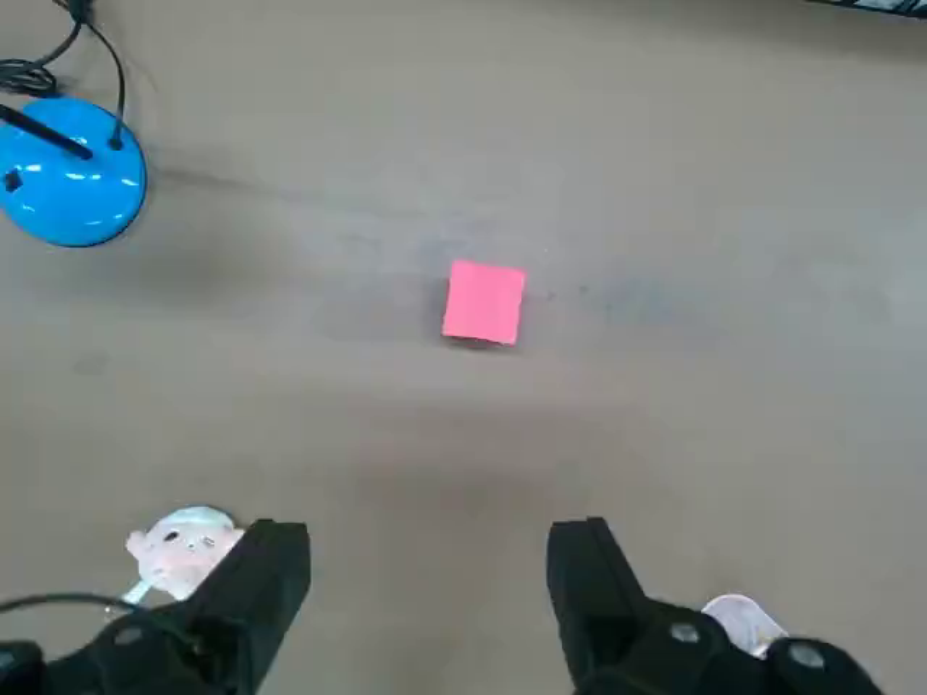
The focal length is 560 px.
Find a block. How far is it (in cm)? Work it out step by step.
Position in the image: (484, 303)
Edge pixels: (478, 341), (489, 265)
Size in pixels = sqrt((489 - 478)^2 + (341 - 265)^2) = 77 px
Real size: about 6.2 cm
Depth = focal length * real size / size in pixels = 560 * 6.2 / 77 = 45.1 cm
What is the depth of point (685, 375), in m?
0.59
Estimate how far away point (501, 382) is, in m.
0.58
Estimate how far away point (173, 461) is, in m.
0.57
